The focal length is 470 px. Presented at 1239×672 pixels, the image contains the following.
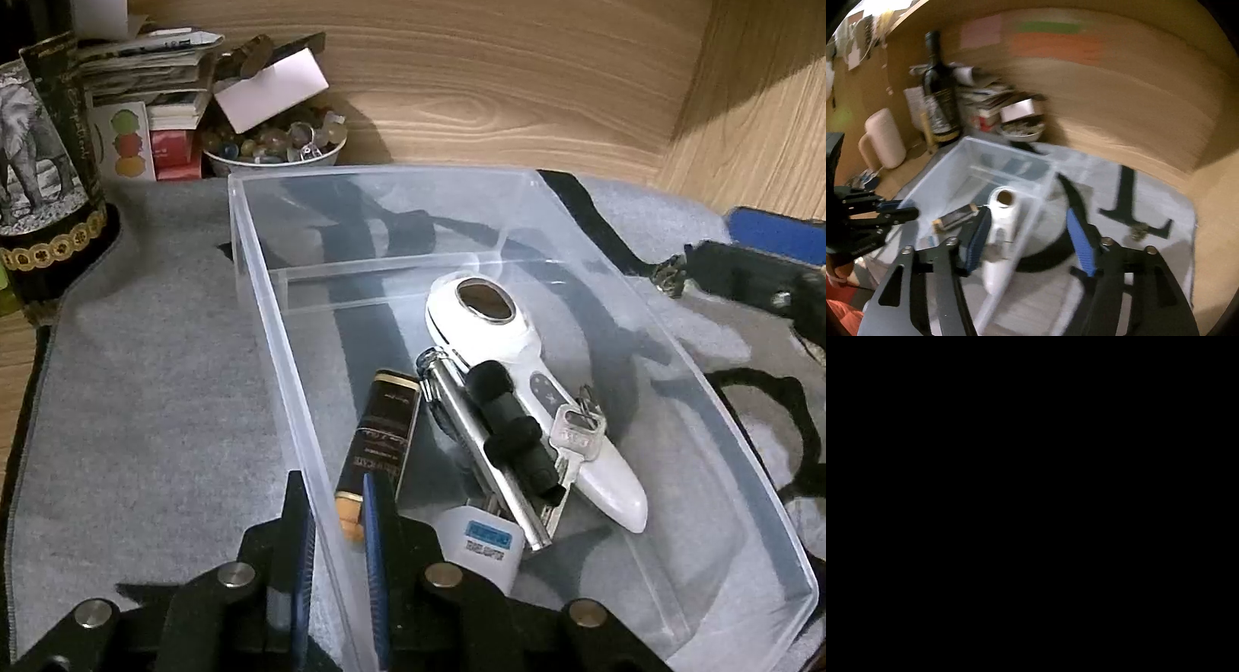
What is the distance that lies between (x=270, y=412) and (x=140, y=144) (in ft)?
0.609

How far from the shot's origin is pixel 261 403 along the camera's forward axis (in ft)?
0.654

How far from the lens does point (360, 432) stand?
183mm

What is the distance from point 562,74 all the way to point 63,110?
42.4 centimetres

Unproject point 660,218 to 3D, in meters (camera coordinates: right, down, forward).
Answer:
(0.256, -0.121, 0.419)

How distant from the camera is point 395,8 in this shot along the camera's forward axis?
31.7 cm

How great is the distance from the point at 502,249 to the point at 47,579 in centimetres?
29.1

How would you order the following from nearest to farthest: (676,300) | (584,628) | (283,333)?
(584,628) < (283,333) < (676,300)

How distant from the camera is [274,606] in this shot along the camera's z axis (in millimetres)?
67

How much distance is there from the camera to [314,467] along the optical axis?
0.348 feet

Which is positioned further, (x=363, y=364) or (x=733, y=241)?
(x=733, y=241)

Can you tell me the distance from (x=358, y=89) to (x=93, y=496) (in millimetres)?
359

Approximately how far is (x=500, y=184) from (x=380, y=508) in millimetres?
194

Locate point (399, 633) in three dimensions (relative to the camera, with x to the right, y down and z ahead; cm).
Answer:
(-0.1, 4.9, 6.6)

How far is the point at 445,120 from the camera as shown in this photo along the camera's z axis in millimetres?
405

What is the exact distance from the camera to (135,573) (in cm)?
13.4

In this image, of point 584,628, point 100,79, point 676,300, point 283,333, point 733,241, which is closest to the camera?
point 584,628

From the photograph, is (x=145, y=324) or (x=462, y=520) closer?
(x=462, y=520)

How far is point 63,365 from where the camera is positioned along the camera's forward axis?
180mm

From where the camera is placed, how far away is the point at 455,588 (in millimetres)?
73

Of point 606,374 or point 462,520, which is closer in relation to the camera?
point 462,520

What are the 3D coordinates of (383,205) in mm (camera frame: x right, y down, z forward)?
(-14, -65, 227)

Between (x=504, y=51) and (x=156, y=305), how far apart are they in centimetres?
36.3
